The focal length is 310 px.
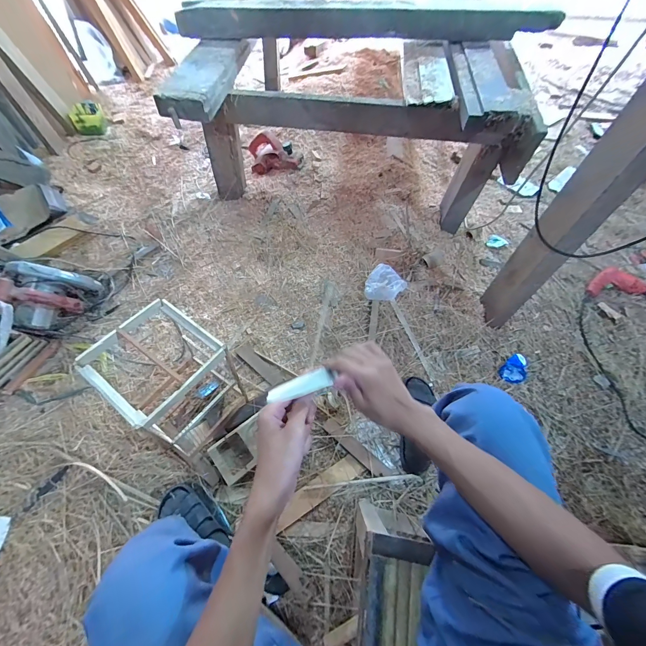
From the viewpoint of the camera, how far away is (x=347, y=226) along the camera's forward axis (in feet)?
4.289

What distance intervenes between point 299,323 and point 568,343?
3.116 ft

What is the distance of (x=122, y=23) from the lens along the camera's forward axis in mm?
1765

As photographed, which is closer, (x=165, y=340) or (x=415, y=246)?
(x=165, y=340)

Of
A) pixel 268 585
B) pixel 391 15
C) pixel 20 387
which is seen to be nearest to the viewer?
pixel 268 585

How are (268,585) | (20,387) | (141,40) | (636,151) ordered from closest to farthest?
(636,151) → (268,585) → (20,387) → (141,40)

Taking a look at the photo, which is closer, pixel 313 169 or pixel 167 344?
pixel 167 344

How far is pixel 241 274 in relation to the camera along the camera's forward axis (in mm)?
1193

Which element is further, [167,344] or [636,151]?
[167,344]

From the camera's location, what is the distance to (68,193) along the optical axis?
4.274 feet

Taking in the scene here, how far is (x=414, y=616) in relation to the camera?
0.481 m

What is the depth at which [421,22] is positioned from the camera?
1130mm

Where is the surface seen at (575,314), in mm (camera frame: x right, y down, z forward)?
(926, -33, 1170)

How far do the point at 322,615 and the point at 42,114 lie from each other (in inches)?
83.80

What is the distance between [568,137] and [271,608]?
252.1cm

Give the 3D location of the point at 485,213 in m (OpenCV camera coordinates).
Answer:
(0.760, -0.517, 1.474)

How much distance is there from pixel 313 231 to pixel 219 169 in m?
0.436

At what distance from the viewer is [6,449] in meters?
0.828

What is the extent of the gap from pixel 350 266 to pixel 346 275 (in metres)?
0.050

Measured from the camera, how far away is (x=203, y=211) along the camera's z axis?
132.5cm

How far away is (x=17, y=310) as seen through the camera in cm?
88.3

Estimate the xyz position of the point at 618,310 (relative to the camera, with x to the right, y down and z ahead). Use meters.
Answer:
(1.064, -0.045, 1.154)

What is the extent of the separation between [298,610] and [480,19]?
1.814m
